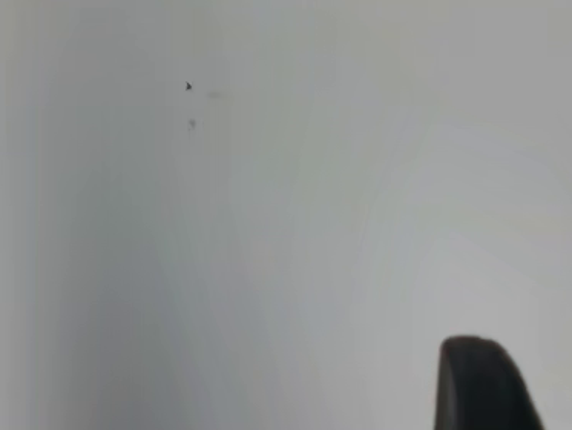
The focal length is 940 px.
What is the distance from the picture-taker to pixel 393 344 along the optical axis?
493 mm

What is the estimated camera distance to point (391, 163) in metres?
0.51

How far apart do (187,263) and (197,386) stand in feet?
0.21

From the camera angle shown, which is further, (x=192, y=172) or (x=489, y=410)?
(x=192, y=172)

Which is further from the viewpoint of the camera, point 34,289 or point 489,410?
point 34,289

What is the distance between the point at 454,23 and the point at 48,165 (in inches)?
9.28

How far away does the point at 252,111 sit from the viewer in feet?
1.68

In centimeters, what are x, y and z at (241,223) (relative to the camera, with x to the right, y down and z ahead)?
(-2.4, 0.5, 50.3)

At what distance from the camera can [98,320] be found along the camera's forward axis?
0.50m

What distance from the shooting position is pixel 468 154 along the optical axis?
0.51 m

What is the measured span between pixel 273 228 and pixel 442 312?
99mm

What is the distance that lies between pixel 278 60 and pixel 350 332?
0.15m

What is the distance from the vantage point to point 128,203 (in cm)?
50.6

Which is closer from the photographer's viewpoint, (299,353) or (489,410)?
(489,410)

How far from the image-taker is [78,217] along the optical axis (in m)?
0.51

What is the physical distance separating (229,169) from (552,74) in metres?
0.18

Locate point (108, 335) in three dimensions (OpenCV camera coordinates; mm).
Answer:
(-94, 64, 496)

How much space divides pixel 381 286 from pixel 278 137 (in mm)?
97

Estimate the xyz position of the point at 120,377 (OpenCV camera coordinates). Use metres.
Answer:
(-0.087, 0.085, 0.493)

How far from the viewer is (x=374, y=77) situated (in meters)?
0.51

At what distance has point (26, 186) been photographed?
20.00 inches
